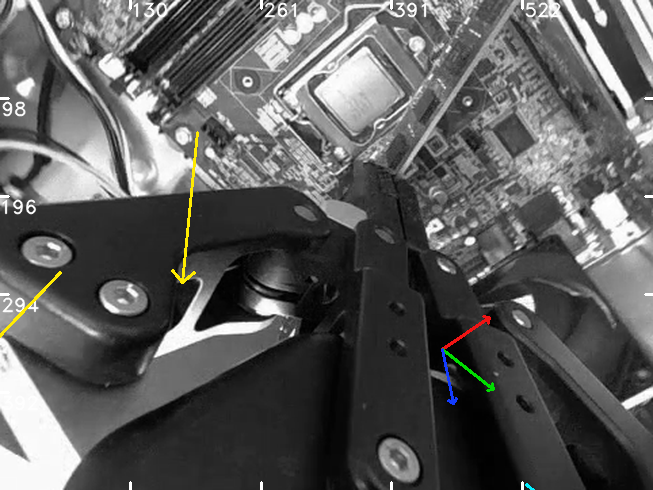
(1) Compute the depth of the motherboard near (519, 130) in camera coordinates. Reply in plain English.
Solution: The motherboard near (519, 130) sits about 26.3 centimeters away.
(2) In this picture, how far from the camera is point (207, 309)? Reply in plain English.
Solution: 10.9 centimeters from the camera.
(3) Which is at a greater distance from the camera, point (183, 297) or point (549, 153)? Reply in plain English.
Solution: Point (549, 153) is more distant.
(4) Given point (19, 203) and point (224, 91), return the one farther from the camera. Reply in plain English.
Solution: Point (19, 203) lies farther out.
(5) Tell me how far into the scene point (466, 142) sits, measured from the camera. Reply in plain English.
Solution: The depth is 26.7 centimeters.
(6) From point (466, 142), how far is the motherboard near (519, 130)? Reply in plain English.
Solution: I get 2.7 centimeters.
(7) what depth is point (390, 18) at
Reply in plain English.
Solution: Roughly 23.9 centimeters.
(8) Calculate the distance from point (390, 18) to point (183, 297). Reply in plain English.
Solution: Approximately 18.7 centimeters.
